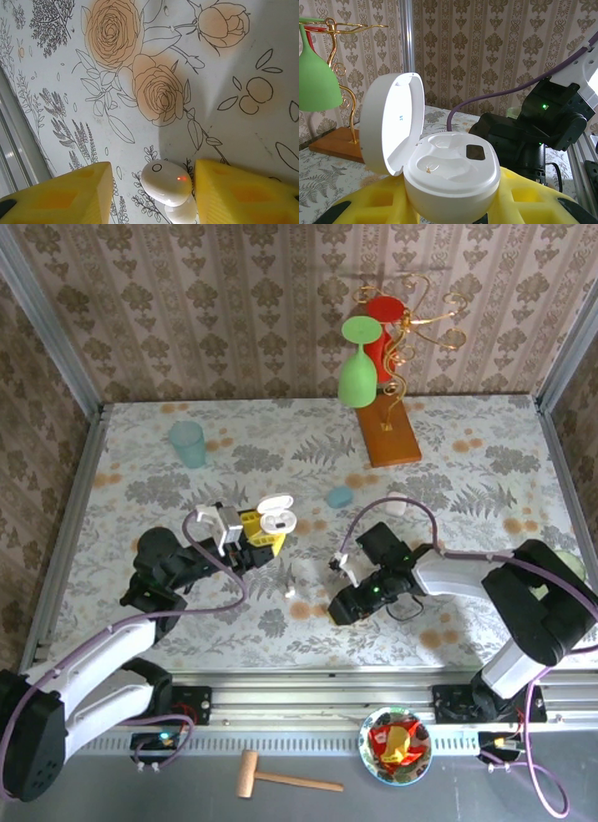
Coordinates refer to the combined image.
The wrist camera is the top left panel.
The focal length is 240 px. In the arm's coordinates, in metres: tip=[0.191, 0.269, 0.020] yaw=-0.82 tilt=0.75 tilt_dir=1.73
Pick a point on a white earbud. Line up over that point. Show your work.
White earbud: pixel (165, 185)
Going straight down, the gripper lands at: (157, 170)
Gap right in the image ≈ 0.004 m
Gap up in the image ≈ -0.006 m
Image right, in the arm's axes = (cos(yaw), sin(yaw)) = (cos(-0.82), sin(-0.82)) = (0.682, -0.731)
Image up, in the arm's axes = (-sin(yaw), cos(yaw)) = (0.731, 0.682)
Move = gap right * image right + gap up * image up = 0.004 * (0.682, -0.731) + (-0.006) * (0.731, 0.682) = (-0.002, -0.007) m
Goal = tip + move = (0.191, 0.269) + (-0.002, -0.007) = (0.189, 0.262) m
Distance to move = sqrt((-0.002)^2 + (-0.007)^2) = 0.007 m
Lined up before the move (within 0.02 m)? 0.007 < 0.02, so yes
